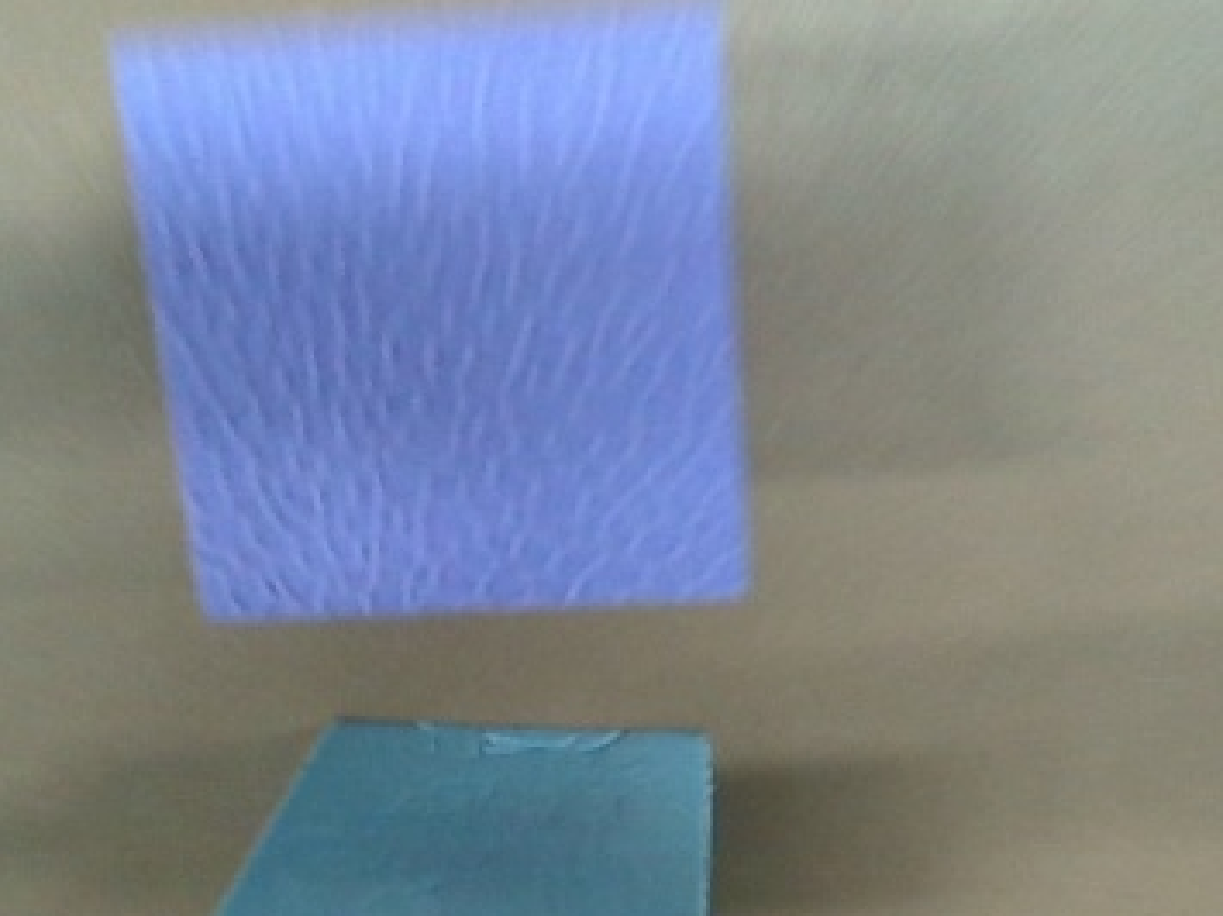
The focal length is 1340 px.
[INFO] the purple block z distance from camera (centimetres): 19.6
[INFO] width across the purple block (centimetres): 8.5
